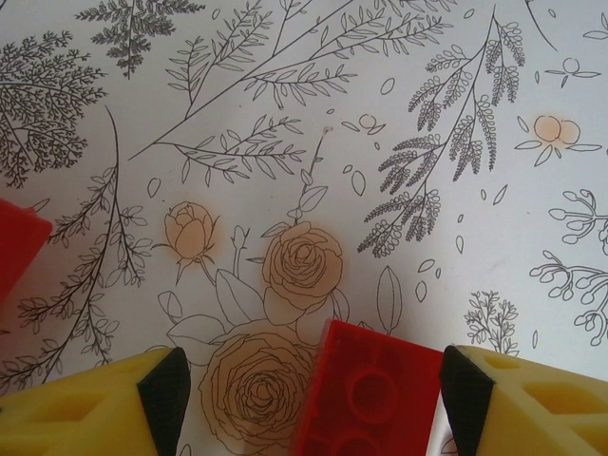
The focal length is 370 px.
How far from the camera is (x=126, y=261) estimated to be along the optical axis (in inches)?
4.76

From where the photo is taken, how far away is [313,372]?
0.10 meters

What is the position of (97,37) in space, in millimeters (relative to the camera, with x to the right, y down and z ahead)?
(-79, -72, 137)

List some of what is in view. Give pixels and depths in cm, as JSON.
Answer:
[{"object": "small red studded plastic brick", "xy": [366, 400], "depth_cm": 9.3}]

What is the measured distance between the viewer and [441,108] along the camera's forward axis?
13.6cm

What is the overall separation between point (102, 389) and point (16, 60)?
13.1 cm

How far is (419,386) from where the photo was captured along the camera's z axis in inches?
3.68

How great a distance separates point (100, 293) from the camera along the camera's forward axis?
0.389 feet

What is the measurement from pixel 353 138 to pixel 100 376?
10.4 cm

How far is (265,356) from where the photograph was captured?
0.12 meters

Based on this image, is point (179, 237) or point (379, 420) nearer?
point (379, 420)

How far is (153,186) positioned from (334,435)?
0.10 metres

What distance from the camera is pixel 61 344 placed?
0.12m

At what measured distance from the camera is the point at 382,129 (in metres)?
0.13

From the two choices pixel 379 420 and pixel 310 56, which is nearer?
pixel 379 420

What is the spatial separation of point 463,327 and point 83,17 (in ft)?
0.58

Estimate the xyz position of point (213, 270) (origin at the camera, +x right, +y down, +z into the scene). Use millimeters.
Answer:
(-31, 14, 121)

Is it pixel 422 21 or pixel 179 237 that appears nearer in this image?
pixel 179 237
